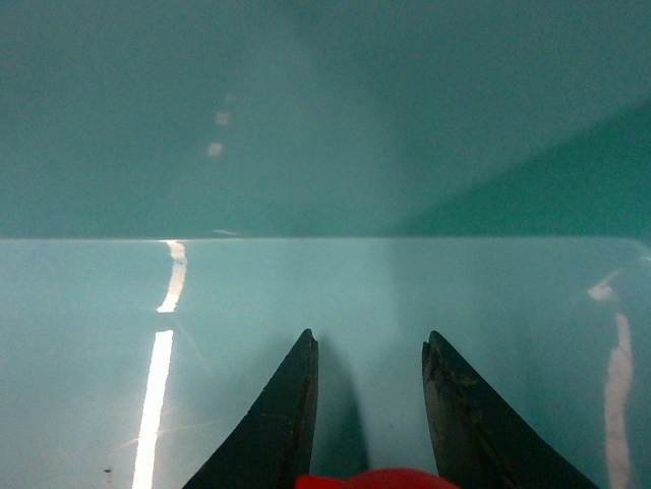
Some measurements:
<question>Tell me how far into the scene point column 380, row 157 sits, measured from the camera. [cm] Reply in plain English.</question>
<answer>From where the picture was taken, point column 380, row 157 is about 9.3 cm away.</answer>
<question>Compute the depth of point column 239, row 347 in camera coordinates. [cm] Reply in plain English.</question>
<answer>Point column 239, row 347 has a depth from the camera of 10.7 cm.</answer>
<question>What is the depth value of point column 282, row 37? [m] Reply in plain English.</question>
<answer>Along the camera's viewing axis, point column 282, row 37 is 0.071 m out.</answer>
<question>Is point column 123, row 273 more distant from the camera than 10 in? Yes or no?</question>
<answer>No.</answer>
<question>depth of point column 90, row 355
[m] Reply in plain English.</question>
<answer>The range from the camera to point column 90, row 355 is 0.108 m.</answer>
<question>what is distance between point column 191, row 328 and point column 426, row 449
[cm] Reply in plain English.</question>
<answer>Measured point to point, point column 191, row 328 and point column 426, row 449 are 6.7 cm apart.</answer>
